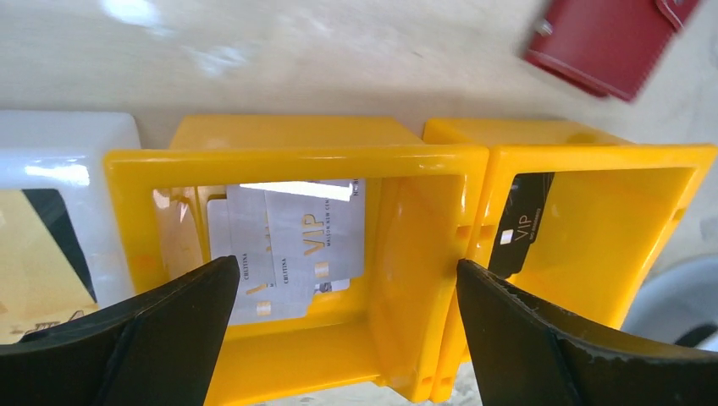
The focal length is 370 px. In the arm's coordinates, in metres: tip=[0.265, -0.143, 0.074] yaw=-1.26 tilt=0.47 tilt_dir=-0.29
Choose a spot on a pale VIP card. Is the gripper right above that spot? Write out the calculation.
Pale VIP card: at (315, 223)
Going straight down, the gripper lands at: (319, 204)
Error right in the picture ≈ -0.003 m
Error up in the picture ≈ -0.012 m
Picture right, in the arm's axes = (cos(yaw), sin(yaw)) = (cos(-1.26), sin(-1.26)) = (0.306, -0.952)
Picture up, in the arm's axes = (-sin(yaw), cos(yaw)) = (0.952, 0.306)
Move = error right · picture right + error up · picture up = -0.003 · (0.306, -0.952) + (-0.012) · (0.952, 0.306) = (-0.012, -0.001) m
Target = tip + move = (0.265, -0.143) + (-0.012, -0.001) = (0.253, -0.144) m
Length of the move = √((-0.012)² + (-0.001)²) = 0.012 m
Lined up (within 0.02 m)? 0.012 < 0.02, so yes
